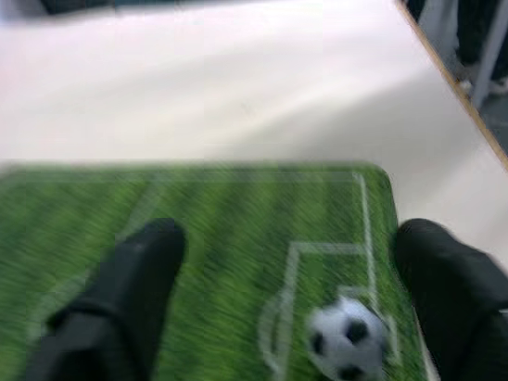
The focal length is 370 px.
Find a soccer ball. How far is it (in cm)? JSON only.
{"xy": [347, 343], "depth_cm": 9.7}
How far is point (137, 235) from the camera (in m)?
0.098
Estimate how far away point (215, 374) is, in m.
0.115
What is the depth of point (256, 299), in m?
0.135
